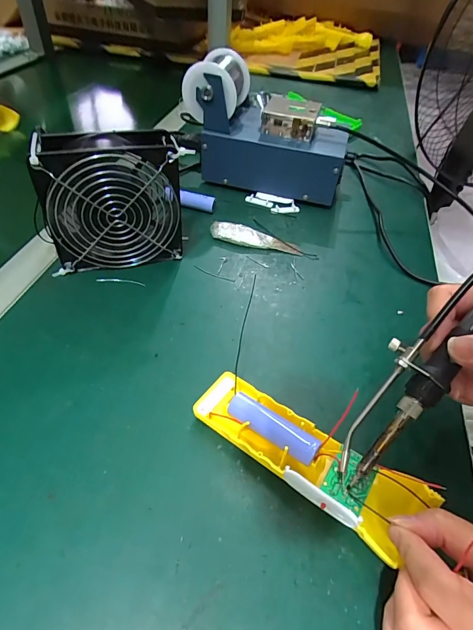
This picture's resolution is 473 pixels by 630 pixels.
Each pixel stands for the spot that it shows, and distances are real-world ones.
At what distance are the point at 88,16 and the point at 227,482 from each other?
1.08m

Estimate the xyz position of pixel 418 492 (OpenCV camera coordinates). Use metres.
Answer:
(0.112, 0.109, 0.228)

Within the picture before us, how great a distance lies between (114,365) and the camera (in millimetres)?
306

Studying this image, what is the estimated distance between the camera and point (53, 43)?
886 mm

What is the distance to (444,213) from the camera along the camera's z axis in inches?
31.64

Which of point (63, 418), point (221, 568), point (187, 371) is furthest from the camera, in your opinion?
point (187, 371)

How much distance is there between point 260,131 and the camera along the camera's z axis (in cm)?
45.7

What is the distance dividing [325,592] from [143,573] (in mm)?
105

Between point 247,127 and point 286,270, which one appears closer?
point 286,270

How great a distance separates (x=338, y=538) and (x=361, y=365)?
139 millimetres

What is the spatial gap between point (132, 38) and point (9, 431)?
0.99 metres

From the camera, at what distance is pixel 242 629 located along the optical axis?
0.20 meters

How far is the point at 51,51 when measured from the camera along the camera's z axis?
882 millimetres

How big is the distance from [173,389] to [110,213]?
0.17 metres

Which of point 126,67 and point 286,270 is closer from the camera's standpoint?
point 286,270

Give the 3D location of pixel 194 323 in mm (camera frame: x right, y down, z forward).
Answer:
(-39, 8, 342)

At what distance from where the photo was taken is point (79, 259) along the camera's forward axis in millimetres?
359

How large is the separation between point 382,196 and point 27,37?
0.89 metres

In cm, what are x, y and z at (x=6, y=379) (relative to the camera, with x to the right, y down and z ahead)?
(-17.8, 5.0, 28.6)

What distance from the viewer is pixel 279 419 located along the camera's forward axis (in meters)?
0.25

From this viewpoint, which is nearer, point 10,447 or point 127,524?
point 127,524

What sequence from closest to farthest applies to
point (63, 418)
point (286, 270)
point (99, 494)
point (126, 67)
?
point (99, 494) → point (63, 418) → point (286, 270) → point (126, 67)

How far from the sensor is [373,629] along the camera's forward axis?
0.664 feet
